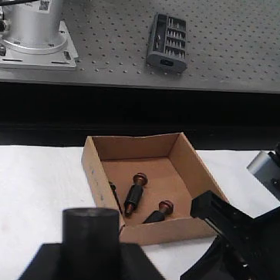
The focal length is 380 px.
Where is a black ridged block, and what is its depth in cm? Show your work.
Pixel: (168, 42)
Edges: (148, 41), (185, 46)
Size in pixels = sqrt((185 - 148)**2 + (46 - 41)**2) = 37 px
Physical size ~ 6.8 cm
Distance from the camera = focal length * physical size / size in pixels = 380 * 6.8 / 37 = 69.8 cm
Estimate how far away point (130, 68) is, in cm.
64.2
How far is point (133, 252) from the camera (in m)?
0.108
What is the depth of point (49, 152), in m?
0.540
